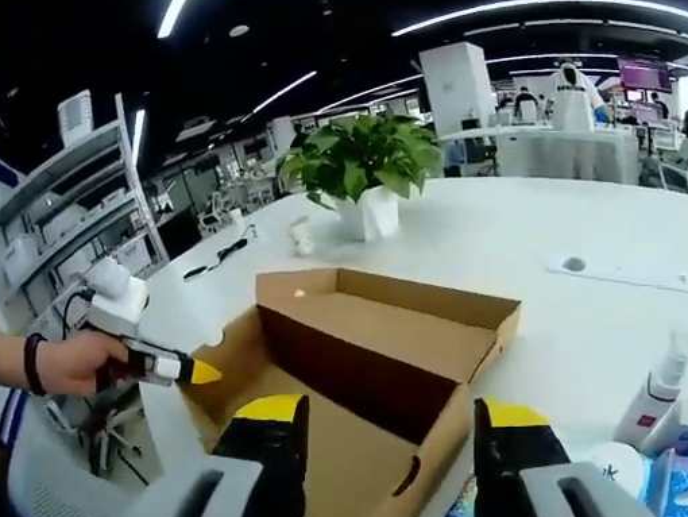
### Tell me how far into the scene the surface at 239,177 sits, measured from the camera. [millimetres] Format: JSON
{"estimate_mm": 5647}

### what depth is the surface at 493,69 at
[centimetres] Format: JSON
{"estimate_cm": 470}

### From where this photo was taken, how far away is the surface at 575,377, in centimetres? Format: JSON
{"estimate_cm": 20}

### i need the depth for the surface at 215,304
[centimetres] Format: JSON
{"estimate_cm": 64}

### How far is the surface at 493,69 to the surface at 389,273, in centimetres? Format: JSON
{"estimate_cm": 676}

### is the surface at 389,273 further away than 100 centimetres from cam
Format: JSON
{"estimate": false}

